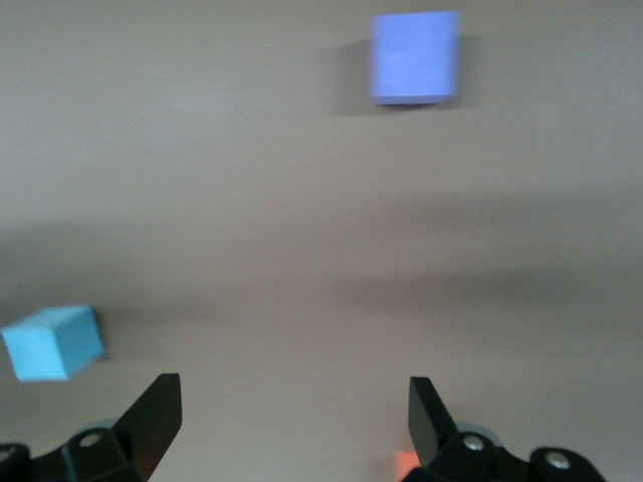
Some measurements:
### is the orange block located at 403,462 left or right of the blue block located at 52,343 in this picture?
Right.

### Which way in the image, up or down, should the robot move the orange block located at 403,462 to put it at the blue block located at 52,343?
Up.

### If the gripper travels 0.6 m the way it's pointing, do its fingertips pass the point level with the orange block located at 403,462? Return a boolean.
True

